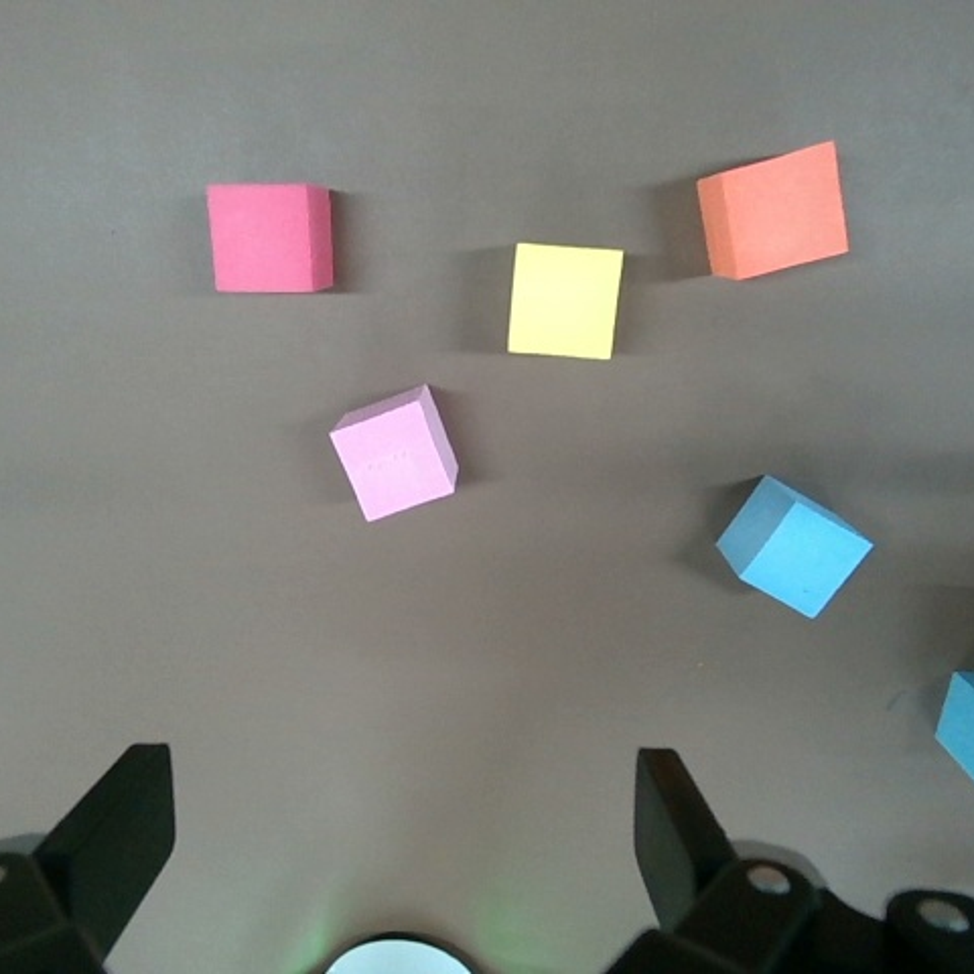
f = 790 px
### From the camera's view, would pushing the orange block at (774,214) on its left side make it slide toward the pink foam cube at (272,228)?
no

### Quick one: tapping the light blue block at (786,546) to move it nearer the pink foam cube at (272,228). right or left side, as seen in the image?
right

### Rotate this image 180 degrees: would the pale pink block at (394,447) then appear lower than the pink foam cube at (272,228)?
no

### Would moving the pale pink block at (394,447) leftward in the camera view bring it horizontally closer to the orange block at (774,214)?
no

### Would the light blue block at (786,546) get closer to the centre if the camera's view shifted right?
yes

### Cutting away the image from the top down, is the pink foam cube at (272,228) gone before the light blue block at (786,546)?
yes

